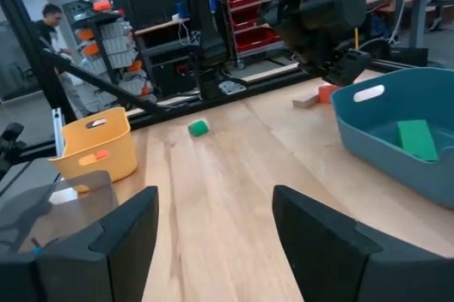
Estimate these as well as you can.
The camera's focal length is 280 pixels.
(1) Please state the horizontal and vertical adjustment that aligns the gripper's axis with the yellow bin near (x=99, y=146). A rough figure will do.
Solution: left 15 centimeters, down 9 centimeters
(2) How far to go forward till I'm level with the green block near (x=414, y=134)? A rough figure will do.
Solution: approximately 23 centimeters
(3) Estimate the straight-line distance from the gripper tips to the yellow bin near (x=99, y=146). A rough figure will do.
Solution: approximately 36 centimeters
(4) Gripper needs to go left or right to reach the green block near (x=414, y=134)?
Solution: right
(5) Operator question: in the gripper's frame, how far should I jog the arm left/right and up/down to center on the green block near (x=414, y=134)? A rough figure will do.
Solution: right 27 centimeters, down 5 centimeters
